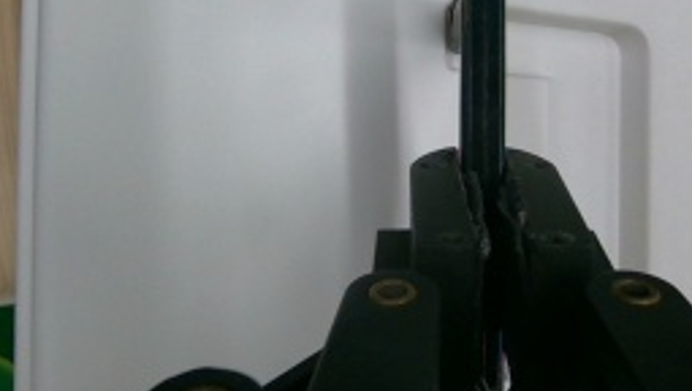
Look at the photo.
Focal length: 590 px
- What depth does the camera see pixel (x=527, y=321) at?
- From the lens, pixel (x=527, y=321) is about 3.0 inches away.
- Quick one: depth of pixel (x=663, y=376)?
- Seen from the camera, pixel (x=663, y=376) lies at a depth of 2.2 inches.
- i need the depth for pixel (x=625, y=286)
- The distance between the lens and pixel (x=625, y=286) is 2.8 inches.
- Depth estimate for pixel (x=641, y=376), please.
- Measured from the camera, pixel (x=641, y=376) is 2.2 inches away.
- Is pixel (x=541, y=275) nearer than 5 inches to the camera or not?
- Yep.
